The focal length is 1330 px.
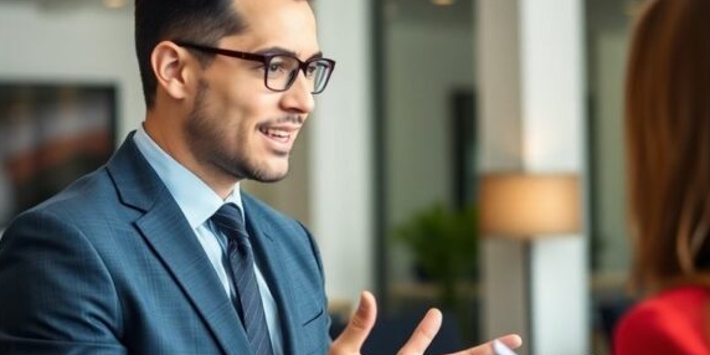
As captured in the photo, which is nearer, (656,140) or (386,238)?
(656,140)

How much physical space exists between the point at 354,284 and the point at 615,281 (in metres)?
1.82

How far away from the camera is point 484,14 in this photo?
7.14 meters

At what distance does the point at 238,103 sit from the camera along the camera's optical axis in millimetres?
2040

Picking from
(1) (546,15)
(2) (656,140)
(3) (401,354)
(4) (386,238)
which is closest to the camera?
(2) (656,140)

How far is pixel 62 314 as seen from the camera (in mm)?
1788

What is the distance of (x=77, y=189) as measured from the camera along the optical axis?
6.40ft

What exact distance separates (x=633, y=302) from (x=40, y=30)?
495 cm

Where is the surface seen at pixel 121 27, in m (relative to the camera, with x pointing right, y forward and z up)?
(-1.73, 9.91, 1.11)

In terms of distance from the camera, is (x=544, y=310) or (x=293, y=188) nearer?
(x=544, y=310)

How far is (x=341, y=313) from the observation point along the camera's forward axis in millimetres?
8275

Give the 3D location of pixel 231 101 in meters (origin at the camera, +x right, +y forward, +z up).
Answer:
(-0.19, 2.05, 0.12)

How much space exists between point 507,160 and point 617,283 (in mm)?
1233

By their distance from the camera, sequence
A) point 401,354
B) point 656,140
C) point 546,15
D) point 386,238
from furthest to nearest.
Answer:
point 386,238
point 546,15
point 401,354
point 656,140

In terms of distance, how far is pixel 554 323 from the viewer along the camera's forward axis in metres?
7.07

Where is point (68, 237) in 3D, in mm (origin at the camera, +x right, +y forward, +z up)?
(-388, 1822, -82)

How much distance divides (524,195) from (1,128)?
4.38 m

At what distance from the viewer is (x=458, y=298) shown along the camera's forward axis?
7.86m

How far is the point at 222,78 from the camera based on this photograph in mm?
2060

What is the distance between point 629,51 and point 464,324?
22.0 ft

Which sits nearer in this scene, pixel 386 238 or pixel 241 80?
pixel 241 80

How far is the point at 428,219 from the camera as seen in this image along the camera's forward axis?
8.07 metres

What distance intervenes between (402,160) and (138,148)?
6.42m
